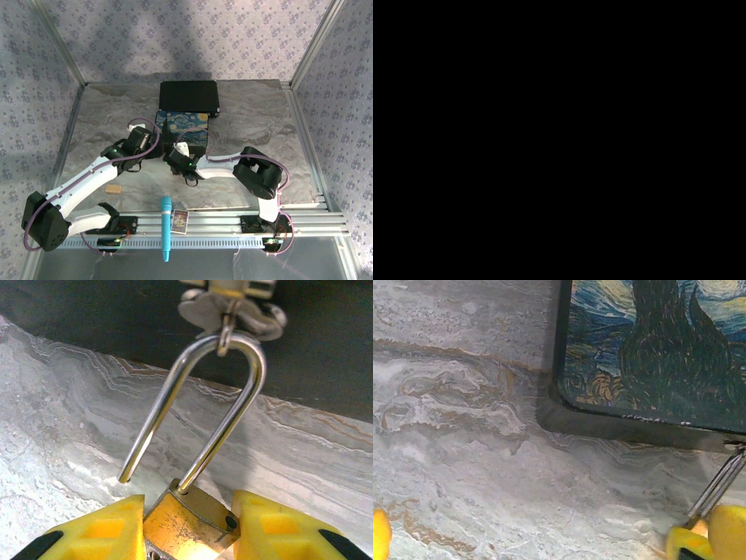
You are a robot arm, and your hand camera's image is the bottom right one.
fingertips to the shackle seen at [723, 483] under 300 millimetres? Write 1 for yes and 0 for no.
1
